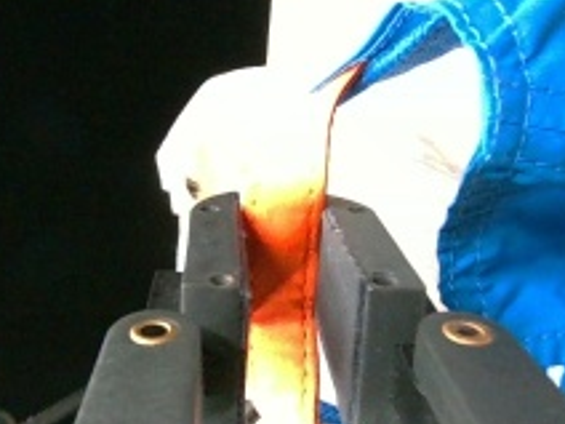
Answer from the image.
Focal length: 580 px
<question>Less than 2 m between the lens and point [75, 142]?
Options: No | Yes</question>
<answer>Yes</answer>
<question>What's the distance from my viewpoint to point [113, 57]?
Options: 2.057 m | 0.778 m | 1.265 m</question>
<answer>1.265 m</answer>
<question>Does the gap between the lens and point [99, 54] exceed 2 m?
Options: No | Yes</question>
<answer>No</answer>
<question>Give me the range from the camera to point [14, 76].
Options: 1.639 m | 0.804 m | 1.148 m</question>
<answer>1.148 m</answer>
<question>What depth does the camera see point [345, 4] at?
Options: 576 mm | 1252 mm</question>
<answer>576 mm</answer>
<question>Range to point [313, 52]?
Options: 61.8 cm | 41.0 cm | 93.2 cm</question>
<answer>61.8 cm</answer>
